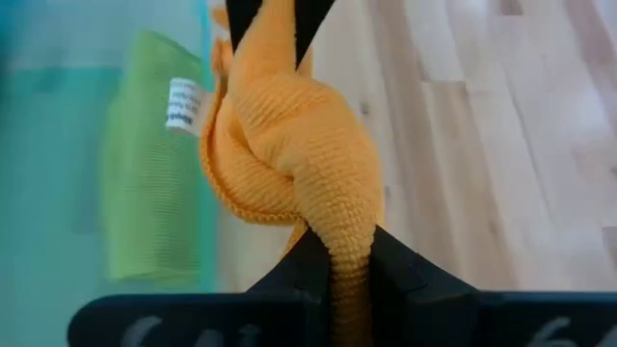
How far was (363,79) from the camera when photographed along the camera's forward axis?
28.2 cm

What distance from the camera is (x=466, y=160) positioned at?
0.872ft

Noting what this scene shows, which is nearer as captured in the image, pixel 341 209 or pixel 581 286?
pixel 341 209

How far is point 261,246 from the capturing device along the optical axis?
227 millimetres

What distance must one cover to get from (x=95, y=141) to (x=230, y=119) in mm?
195

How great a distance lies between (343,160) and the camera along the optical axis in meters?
0.085

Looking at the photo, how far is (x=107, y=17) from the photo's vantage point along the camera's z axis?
0.277 m

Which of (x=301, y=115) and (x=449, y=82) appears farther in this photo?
(x=449, y=82)

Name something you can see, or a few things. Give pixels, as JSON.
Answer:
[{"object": "green towel", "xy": [154, 159]}]

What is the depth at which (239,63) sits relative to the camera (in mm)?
103

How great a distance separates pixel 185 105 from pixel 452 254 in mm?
216

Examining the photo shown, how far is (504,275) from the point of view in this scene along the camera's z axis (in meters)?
0.238

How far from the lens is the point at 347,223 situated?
81mm

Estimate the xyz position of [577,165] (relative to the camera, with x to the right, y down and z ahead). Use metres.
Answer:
(0.238, -0.010, 0.276)

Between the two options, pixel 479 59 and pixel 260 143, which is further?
pixel 479 59

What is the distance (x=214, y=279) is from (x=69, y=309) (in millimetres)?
93

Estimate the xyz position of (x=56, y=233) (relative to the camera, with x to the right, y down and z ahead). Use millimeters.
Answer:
(-178, 40, 216)

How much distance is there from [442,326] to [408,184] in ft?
0.718
